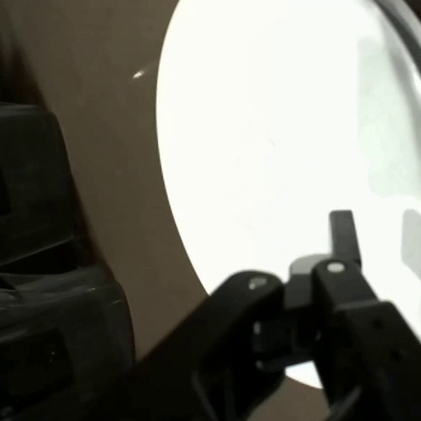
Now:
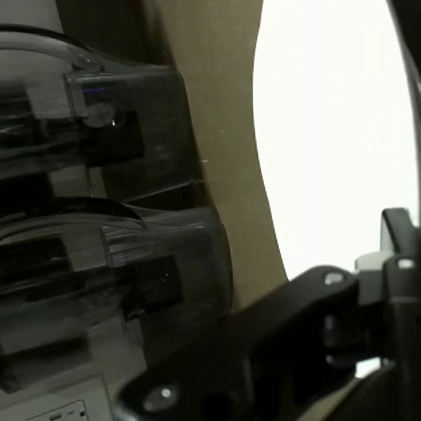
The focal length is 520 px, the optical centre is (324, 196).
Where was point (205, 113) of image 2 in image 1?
[89, 155]
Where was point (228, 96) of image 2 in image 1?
[123, 132]
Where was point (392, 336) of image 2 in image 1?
on the gripper
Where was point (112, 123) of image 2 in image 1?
out of view
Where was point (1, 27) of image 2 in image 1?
out of view
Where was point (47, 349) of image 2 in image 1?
out of view
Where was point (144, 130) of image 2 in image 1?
[7, 181]
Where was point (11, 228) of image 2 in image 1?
out of view
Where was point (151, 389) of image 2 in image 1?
on the gripper
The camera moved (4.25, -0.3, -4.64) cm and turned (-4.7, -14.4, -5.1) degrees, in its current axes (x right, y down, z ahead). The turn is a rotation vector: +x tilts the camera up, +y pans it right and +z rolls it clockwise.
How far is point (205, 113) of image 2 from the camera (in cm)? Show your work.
In image 1: (89, 155)
Lens distortion: small
Without the rotation = (89, 155) rotated by (4.7, 14.4, 5.1) degrees = (237, 102)
Shift in x = 237 - 205 = 32 px
Pixels from centre = 237 - 324 = -87 px
Depth = (focal length * move right - pixels from centre * move ahead) / shift = (520 * 4.25 - (-87) * (-4.64)) / 32 = (2210 - 403.68) / 32 = 1806.32 / 32 = 56.4 cm
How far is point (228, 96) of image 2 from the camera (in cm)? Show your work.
In image 1: (123, 132)
Lens distortion: small
Without the rotation = (123, 132) rotated by (4.7, 14.4, 5.1) degrees = (269, 82)
Shift in x = 269 - 228 = 41 px
Pixels from centre = 269 - 324 = -55 px
Depth = (focal length * move right - pixels from centre * move ahead) / shift = (520 * 4.25 - (-55) * (-4.64)) / 41 = (2210 - 255.2) / 41 = 1954.8 / 41 = 47.7 cm
